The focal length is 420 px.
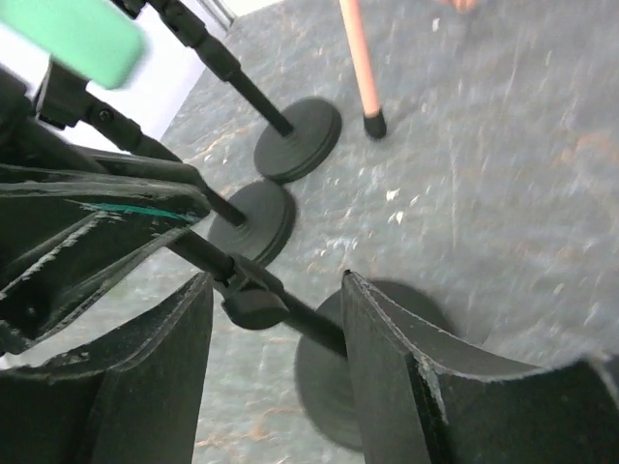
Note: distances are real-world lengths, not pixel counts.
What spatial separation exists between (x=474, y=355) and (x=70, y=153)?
0.13m

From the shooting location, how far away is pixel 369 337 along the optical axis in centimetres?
10.6

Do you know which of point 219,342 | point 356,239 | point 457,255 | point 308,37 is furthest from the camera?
point 308,37

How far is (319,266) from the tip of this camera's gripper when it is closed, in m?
0.21

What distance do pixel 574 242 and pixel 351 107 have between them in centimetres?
25.7

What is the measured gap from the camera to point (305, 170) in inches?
16.67

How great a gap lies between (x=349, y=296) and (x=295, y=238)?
26.1cm

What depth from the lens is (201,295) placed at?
0.409ft

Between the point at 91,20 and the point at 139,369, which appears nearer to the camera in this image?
the point at 139,369

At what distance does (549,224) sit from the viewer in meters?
0.27

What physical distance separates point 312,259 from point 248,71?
0.39 m

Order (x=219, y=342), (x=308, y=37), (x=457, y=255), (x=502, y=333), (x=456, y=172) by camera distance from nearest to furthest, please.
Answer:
(x=502, y=333), (x=457, y=255), (x=456, y=172), (x=219, y=342), (x=308, y=37)

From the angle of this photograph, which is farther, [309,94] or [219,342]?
[309,94]

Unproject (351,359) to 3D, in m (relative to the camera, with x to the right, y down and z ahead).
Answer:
(0.013, 0.040, 0.131)

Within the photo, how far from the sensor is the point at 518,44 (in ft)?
1.16

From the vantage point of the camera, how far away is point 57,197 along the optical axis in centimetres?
13.0

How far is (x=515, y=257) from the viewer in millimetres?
269

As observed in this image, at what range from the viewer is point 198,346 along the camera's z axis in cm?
12.1

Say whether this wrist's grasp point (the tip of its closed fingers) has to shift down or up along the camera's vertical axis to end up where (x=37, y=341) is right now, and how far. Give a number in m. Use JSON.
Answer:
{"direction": "down", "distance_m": 0.022}

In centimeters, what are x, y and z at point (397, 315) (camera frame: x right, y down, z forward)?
(2.1, 2.0, 10.3)

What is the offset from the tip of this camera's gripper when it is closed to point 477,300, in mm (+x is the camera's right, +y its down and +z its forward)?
(117, 26, 120)

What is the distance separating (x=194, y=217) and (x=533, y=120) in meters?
0.27

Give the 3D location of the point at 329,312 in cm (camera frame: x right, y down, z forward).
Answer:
(1.4, 5.8, 30.4)

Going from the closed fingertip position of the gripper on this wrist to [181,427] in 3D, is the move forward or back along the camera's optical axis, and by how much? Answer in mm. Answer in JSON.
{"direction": "back", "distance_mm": 49}

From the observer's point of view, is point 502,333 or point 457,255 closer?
point 502,333

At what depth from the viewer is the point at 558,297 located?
0.801 feet

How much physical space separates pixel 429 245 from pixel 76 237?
0.24 metres
